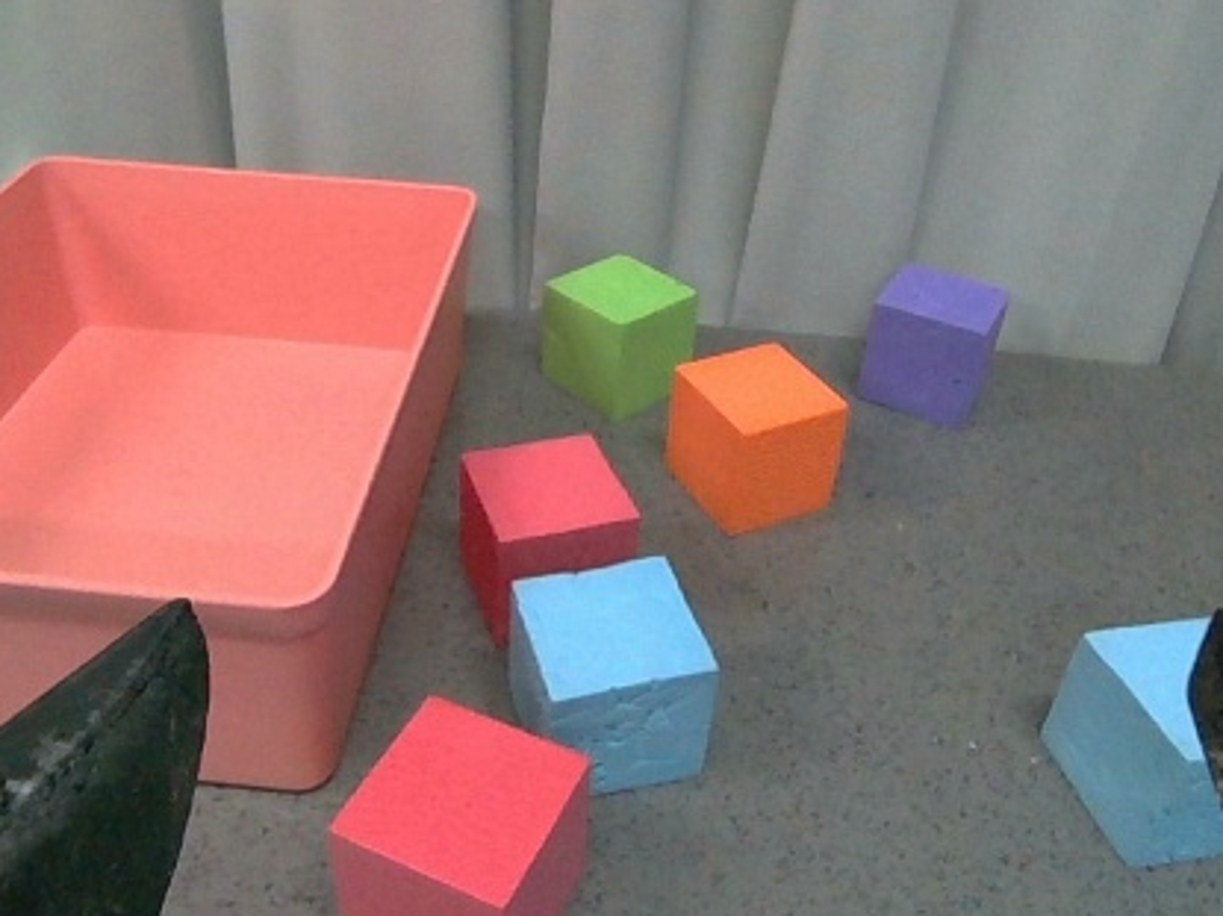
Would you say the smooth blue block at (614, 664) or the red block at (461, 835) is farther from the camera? the smooth blue block
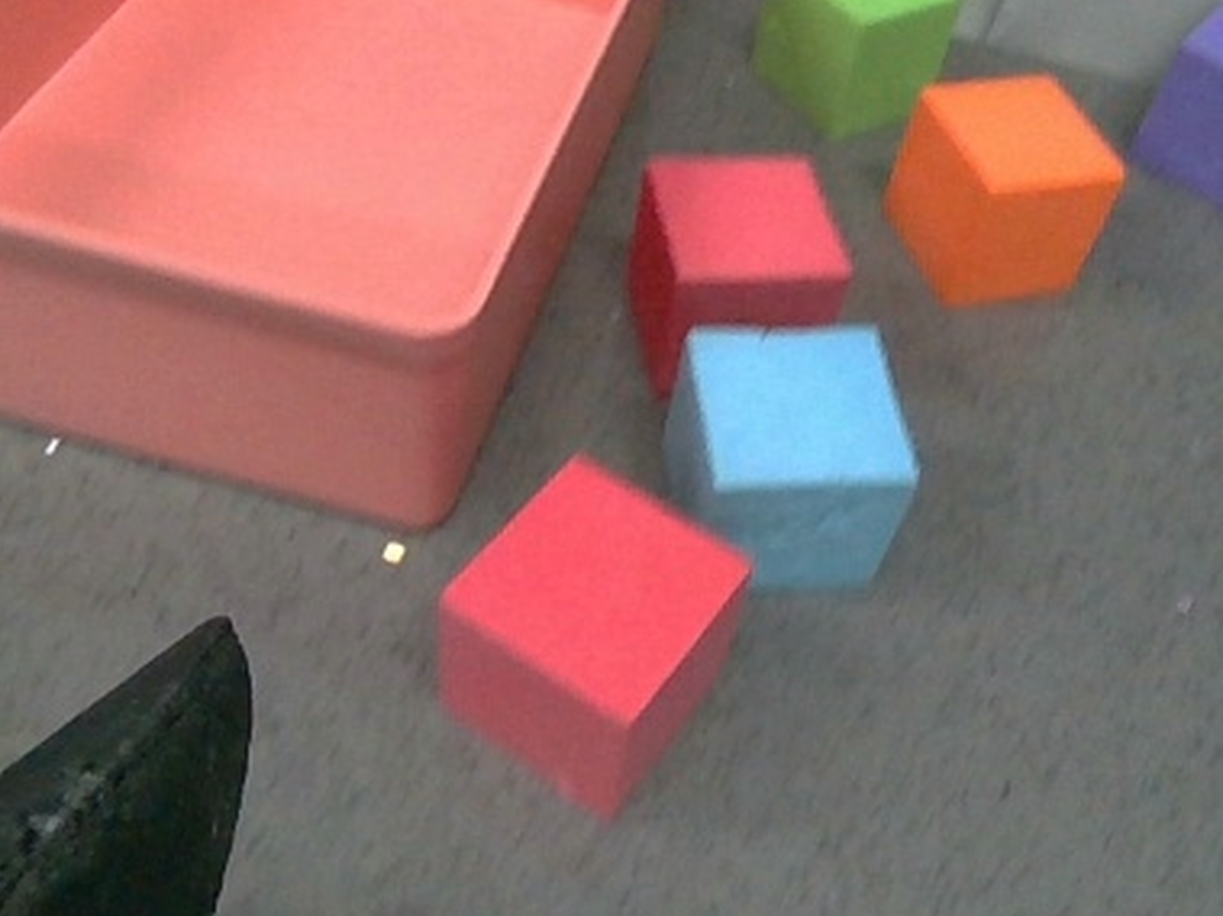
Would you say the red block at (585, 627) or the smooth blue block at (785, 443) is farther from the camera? the smooth blue block
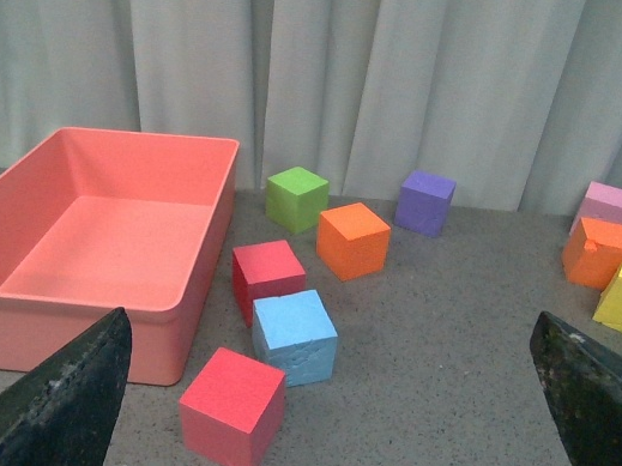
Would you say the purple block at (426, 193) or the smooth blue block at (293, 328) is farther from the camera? the purple block
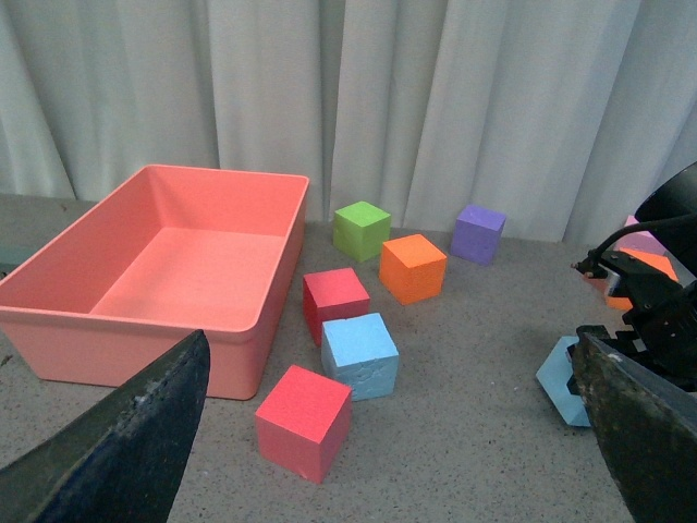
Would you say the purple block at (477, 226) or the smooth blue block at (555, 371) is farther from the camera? the purple block
